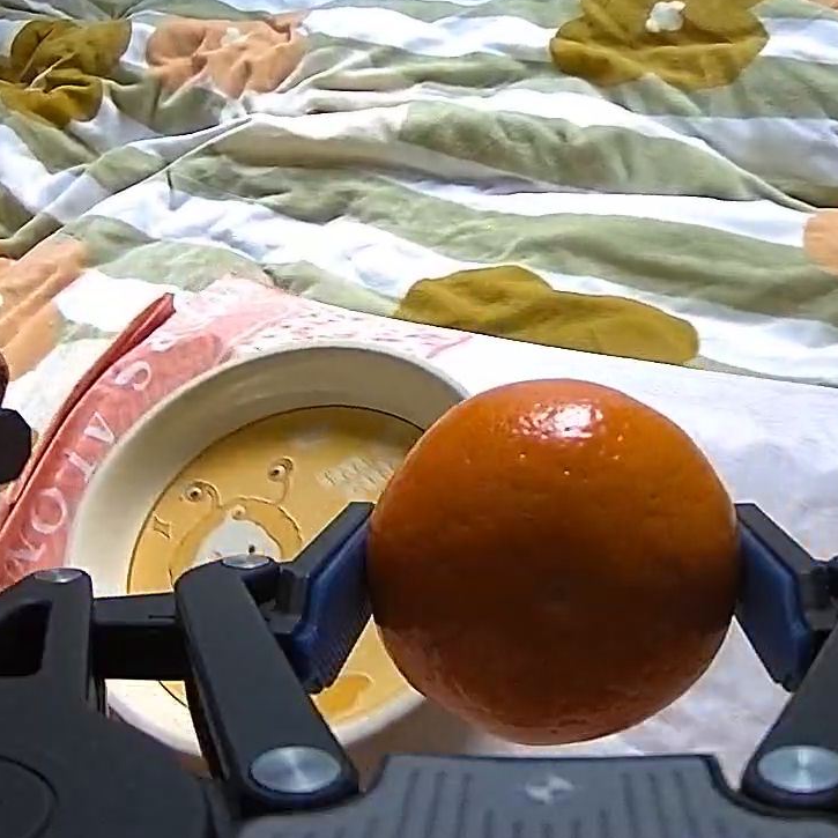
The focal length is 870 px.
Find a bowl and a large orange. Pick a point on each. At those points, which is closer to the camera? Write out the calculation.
Bowl: at (240, 462), depth ≈ 38.3 cm
Large orange: at (555, 541), depth ≈ 10.9 cm
Compare the depths: 10.9 < 38.3
Answer: large orange
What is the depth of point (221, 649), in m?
0.076
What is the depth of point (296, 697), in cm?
6.8
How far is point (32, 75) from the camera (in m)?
1.046
